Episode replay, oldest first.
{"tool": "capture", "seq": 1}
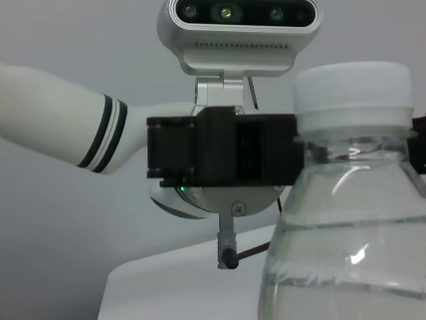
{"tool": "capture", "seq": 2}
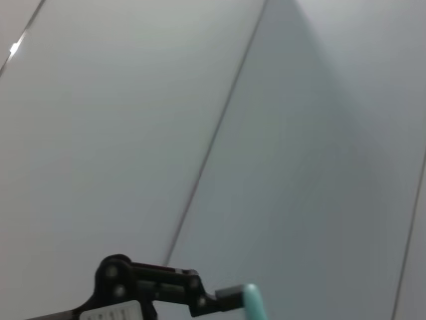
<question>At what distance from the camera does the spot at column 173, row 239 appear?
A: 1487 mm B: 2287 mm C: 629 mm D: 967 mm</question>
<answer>D</answer>
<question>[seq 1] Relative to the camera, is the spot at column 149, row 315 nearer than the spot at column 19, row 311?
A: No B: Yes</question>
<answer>B</answer>
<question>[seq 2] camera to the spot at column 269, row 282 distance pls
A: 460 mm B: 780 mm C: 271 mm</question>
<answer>B</answer>
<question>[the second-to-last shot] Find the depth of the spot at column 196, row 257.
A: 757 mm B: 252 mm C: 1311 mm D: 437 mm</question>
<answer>A</answer>
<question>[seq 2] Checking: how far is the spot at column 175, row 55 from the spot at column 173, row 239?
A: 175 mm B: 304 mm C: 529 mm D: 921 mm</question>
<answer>B</answer>
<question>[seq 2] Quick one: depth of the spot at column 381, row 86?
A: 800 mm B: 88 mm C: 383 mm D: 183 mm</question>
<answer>A</answer>
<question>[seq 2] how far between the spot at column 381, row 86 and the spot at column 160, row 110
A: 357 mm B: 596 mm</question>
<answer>A</answer>
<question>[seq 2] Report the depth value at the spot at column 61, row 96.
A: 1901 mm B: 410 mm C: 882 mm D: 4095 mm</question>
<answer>C</answer>
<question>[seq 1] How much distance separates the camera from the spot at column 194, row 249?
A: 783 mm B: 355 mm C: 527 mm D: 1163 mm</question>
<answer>A</answer>
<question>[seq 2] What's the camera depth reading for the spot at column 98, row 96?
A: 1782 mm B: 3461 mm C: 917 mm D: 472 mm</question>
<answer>C</answer>
